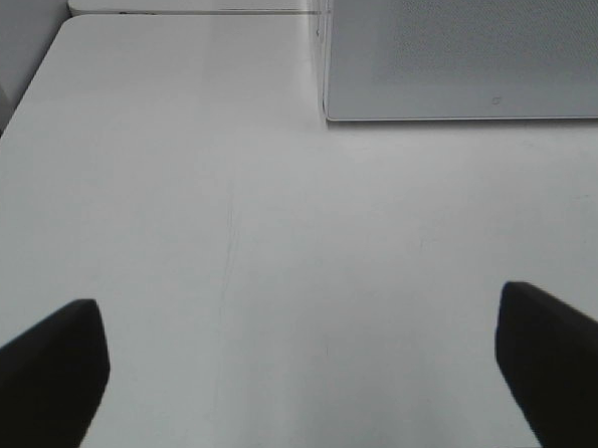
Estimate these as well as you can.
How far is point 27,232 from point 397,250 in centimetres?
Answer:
33.2 cm
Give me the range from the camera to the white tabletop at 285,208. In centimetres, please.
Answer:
47.1 cm
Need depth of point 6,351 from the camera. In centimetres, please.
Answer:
9.4 cm
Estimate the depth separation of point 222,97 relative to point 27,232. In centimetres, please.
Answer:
11.8 cm
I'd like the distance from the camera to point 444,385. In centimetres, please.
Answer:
36.7 cm
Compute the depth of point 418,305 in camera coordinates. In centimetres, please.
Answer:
40.6 cm
